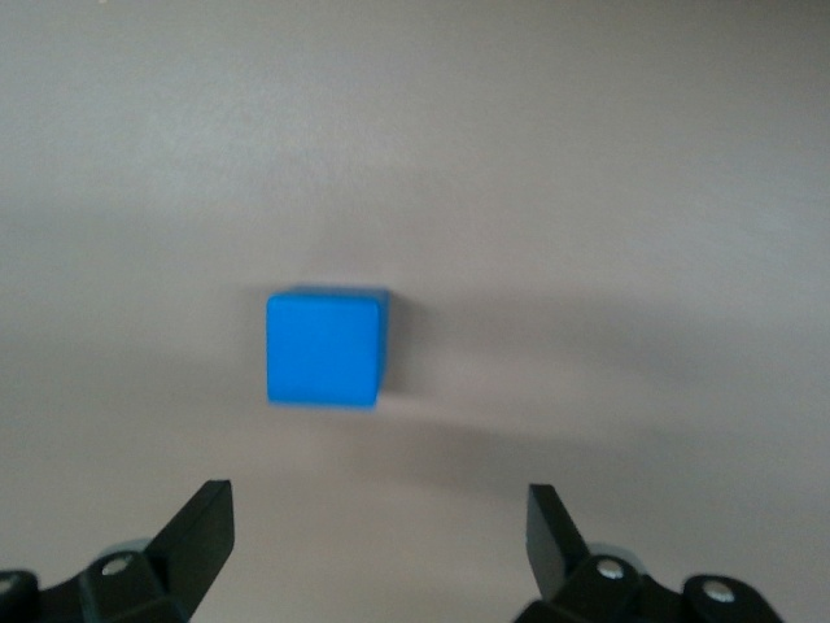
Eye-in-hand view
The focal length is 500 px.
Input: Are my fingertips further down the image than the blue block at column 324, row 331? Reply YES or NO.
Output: YES
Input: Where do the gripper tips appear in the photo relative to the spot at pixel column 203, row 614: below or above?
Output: above
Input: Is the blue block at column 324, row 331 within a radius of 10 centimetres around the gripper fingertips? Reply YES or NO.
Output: YES
